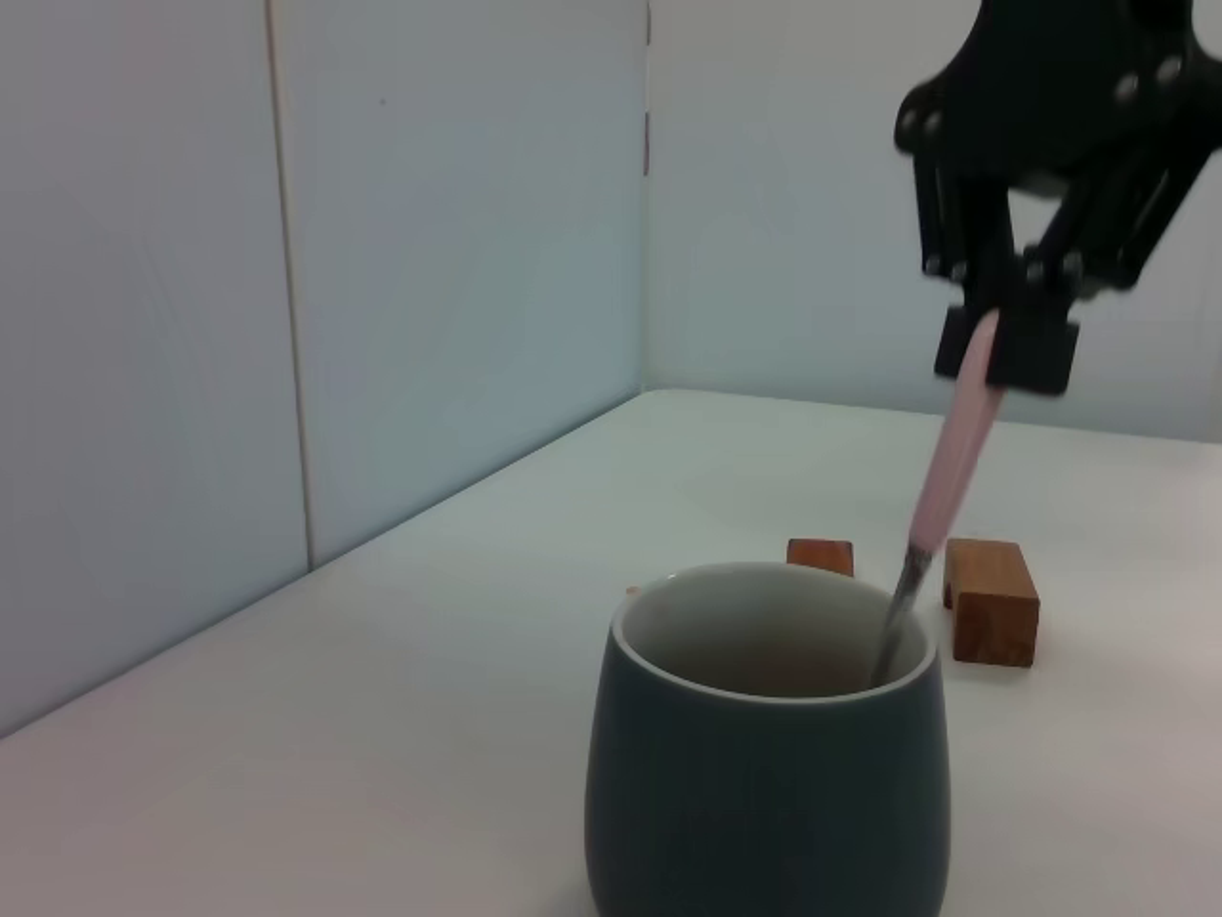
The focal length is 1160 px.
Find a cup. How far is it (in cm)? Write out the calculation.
Position in the image: (764, 765)
Endpoints: (590, 739), (946, 739)
Size in the image = 946 - 590 = 356 px
Actual size ≈ 8.1 cm
Depth = focal length · actual size / size in the image = 1160 · 8.1 / 356 = 26.4 cm
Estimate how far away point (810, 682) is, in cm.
30.1
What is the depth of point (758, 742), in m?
0.243
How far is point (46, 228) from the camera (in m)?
0.388
